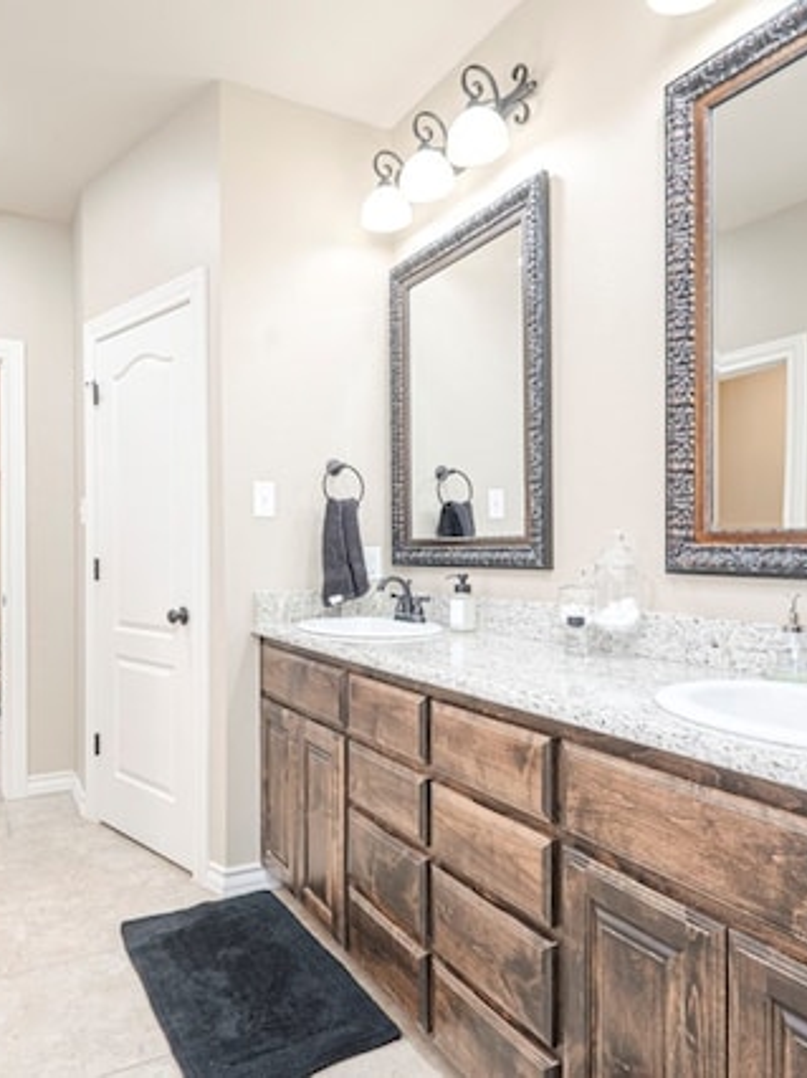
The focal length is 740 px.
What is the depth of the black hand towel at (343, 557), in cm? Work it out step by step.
Endpoints: (333, 497), (347, 600)
Real span ≈ 35.7 cm
Span in pixels = √((347 - 333)² + (600 - 497)²) = 104 px
Distance from the camera = focal length · real span / span in pixels = 740 · 35.7 / 104 = 254.0 cm
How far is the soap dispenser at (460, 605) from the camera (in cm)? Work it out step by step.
Endpoints: (462, 572), (462, 632)
Real span ≈ 18.1 cm
Span in pixels = 632 - 572 = 60 px
Distance from the camera = focal length · real span / span in pixels = 740 · 18.1 / 60 = 223.2 cm
